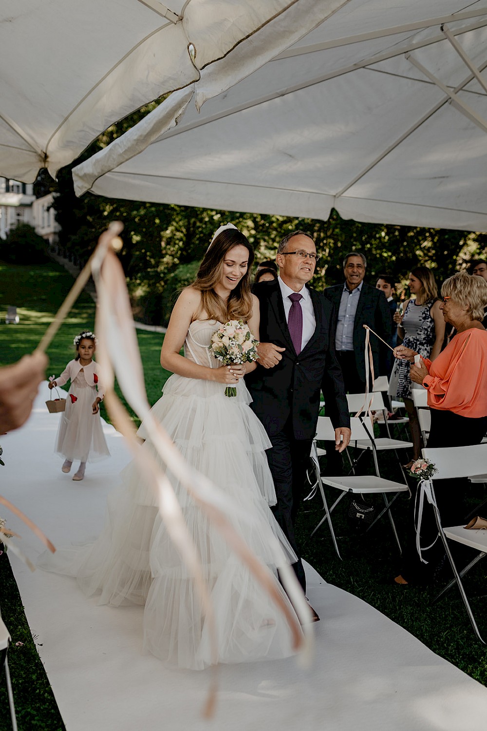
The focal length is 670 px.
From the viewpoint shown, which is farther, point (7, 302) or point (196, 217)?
point (7, 302)

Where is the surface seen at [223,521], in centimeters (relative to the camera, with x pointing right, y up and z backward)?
(-2, -14, -61)

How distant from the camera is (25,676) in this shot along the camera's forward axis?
3.42 meters

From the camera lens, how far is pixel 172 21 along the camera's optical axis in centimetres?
278

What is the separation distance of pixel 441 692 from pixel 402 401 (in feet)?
20.8

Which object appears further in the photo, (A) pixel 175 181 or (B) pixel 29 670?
(A) pixel 175 181

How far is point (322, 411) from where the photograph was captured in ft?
30.8

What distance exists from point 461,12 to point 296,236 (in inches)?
73.0

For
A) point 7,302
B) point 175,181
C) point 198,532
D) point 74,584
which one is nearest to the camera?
point 198,532

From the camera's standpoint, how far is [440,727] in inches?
119

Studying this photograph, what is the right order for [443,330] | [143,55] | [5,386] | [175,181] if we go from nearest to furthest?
[5,386], [143,55], [175,181], [443,330]

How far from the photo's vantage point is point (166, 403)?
402 centimetres

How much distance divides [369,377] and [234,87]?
4.07 metres

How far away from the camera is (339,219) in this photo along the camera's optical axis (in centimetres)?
1930

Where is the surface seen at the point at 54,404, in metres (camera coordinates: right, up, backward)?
(-1.85, -0.38, -6.60)

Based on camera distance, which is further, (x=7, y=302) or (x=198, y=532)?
(x=7, y=302)

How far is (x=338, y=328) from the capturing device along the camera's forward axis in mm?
7684

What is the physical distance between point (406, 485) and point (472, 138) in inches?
129

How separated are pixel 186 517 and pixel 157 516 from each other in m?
0.29

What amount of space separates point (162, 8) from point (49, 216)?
56.4m

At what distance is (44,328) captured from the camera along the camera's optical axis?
2848 centimetres

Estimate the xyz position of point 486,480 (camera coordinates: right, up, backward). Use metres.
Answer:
(1.92, -0.91, -5.35)

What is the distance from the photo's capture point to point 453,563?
159 inches
